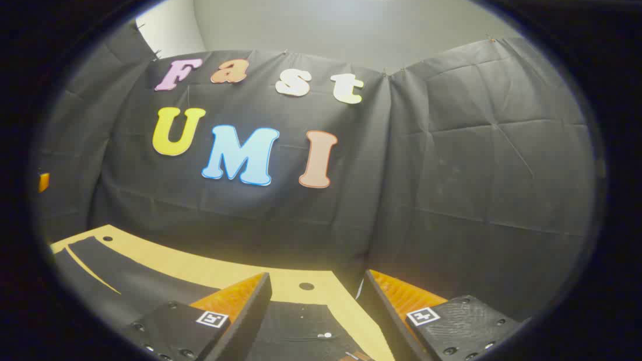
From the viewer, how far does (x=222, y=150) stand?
721 mm

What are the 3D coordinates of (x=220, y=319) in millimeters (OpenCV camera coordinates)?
(-43, 66, 51)

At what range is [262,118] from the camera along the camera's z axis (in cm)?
77.3

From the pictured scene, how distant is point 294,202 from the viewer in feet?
2.577

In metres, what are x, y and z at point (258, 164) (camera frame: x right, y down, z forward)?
(-0.249, -0.080, 0.747)

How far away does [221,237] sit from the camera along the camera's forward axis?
0.704 m

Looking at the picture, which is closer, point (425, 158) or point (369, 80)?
point (425, 158)

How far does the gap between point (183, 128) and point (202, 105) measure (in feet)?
0.475

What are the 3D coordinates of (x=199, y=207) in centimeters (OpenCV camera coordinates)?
(-51.3, 11.4, 69.0)

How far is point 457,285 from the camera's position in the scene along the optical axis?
36.6cm

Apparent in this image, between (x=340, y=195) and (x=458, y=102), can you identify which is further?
(x=340, y=195)

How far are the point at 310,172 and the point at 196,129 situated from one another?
22.28 inches

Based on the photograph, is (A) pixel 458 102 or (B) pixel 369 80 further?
(B) pixel 369 80

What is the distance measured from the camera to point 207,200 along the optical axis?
701 mm

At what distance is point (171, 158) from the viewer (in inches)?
26.37

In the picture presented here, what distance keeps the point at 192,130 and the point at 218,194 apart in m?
0.361

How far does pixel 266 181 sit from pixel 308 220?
0.821 ft

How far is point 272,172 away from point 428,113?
70.2 cm

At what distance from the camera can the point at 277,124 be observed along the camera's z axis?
0.786 meters

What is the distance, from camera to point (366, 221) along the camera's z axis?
835mm

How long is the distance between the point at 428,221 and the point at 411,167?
249 mm
